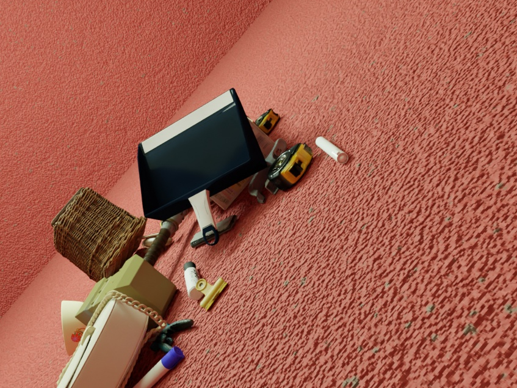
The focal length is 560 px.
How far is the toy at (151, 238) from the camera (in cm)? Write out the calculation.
Edge pixels: (141, 242), (173, 240)
Actual span ≈ 7.3 cm
Apparent span = √((173 - 141)² + (242 - 240)²) = 32 px
Depth = focal length · actual span / apparent span = 560 · 7.3 / 32 = 127.8 cm
